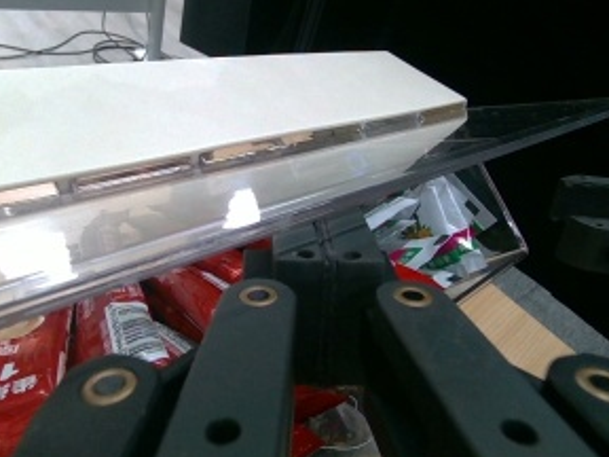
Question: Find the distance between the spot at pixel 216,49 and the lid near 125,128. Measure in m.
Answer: 1.960

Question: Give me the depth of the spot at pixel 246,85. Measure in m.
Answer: 0.201

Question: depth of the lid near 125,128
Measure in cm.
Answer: 15.4

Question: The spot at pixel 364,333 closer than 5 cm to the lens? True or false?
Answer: false

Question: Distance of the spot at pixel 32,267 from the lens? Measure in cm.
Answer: 8.2

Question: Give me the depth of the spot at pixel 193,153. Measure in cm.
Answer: 15.8

